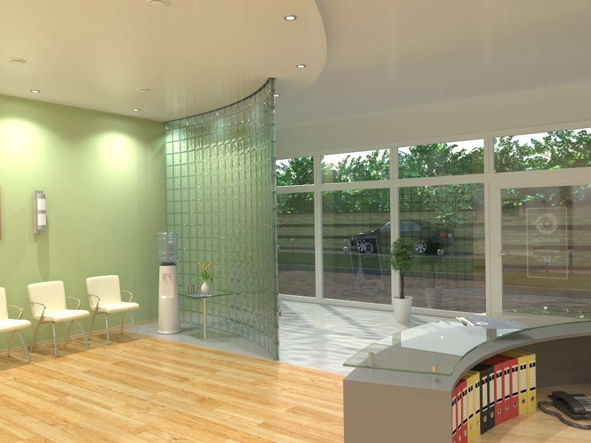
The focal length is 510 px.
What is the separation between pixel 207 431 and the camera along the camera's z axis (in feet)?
13.4

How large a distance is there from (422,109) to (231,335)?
4.80 metres

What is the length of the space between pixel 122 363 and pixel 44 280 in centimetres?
191

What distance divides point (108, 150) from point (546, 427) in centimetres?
709

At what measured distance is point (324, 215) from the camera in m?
9.96

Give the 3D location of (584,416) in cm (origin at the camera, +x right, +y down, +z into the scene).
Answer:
(135, 91, 239)

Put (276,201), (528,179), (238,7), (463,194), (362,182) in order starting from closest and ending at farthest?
(238,7) < (276,201) < (528,179) < (463,194) < (362,182)

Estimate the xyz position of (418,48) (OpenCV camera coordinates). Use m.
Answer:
(1.33, -1.87, 5.53)

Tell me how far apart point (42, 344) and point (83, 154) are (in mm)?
2724

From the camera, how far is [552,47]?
555 cm

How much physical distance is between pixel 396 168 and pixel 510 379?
680 centimetres

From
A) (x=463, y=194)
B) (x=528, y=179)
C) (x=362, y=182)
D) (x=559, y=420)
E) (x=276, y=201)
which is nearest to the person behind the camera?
(x=559, y=420)

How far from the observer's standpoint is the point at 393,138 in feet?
29.2

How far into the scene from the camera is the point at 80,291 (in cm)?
745

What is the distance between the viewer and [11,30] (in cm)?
442

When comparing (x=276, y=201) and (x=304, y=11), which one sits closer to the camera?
(x=304, y=11)

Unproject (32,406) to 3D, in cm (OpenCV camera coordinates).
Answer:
(-241, 170, 469)

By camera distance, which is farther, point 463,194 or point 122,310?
point 463,194

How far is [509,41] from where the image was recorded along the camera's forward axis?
5360 mm

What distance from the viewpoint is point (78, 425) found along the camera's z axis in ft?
13.9

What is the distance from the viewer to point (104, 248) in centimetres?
775

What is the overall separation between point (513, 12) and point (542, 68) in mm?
2128

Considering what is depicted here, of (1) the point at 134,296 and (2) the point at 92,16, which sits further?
(1) the point at 134,296
